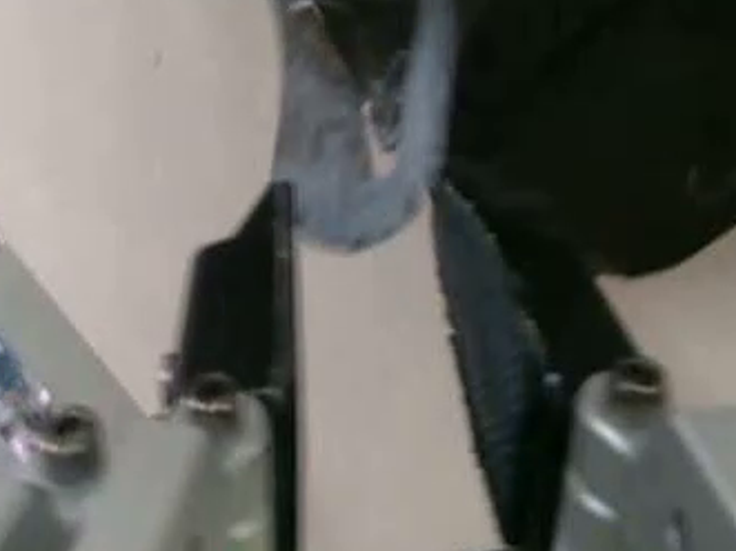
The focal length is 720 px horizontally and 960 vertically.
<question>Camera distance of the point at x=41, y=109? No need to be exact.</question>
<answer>Looks like 583 millimeters.</answer>
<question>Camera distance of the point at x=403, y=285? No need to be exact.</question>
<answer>Looks like 559 millimeters.</answer>
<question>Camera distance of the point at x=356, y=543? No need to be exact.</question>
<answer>Looks like 769 millimeters.</answer>
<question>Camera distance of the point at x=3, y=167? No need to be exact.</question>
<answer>Looks like 637 millimeters.</answer>
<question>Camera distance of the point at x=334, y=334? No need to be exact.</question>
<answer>Looks like 612 millimeters.</answer>
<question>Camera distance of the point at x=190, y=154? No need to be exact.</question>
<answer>Looks like 557 millimeters.</answer>
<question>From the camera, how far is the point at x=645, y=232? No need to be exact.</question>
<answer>The camera is 423 millimeters from the point at x=645, y=232.</answer>
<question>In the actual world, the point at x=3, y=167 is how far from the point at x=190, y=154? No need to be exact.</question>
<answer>My estimate is 215 millimeters.</answer>
